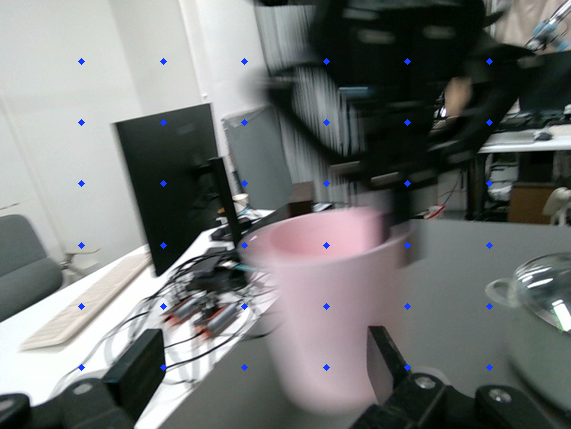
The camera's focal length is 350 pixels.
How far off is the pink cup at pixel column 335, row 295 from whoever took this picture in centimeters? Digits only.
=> 18
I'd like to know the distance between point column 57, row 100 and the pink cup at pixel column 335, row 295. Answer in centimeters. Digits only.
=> 243
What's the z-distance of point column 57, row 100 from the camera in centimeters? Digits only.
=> 203
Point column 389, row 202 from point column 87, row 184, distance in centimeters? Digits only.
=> 241
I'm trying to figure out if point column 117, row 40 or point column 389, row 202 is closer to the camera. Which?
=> point column 389, row 202
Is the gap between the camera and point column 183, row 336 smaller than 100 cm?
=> yes
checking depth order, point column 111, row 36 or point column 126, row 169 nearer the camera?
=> point column 126, row 169
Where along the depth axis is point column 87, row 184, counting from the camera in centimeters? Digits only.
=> 219
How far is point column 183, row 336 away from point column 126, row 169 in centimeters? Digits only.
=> 38
